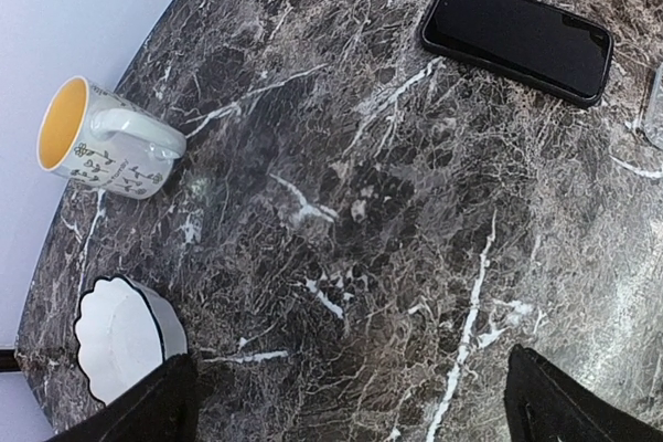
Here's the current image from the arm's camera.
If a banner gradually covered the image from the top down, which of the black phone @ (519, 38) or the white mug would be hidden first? the black phone
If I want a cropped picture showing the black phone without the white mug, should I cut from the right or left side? left
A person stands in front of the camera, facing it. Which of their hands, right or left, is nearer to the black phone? left
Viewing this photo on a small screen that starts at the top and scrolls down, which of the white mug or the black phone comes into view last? the white mug
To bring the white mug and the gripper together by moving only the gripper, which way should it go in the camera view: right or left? left
